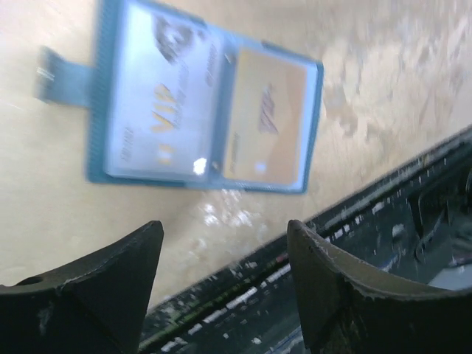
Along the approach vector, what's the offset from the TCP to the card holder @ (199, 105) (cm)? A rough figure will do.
7 cm
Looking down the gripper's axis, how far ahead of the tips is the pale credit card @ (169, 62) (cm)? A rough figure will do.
8 cm
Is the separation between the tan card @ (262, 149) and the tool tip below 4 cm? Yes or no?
no
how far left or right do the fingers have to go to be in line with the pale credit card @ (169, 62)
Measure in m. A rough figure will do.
0.03 m to the left
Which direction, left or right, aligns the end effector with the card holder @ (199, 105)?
left
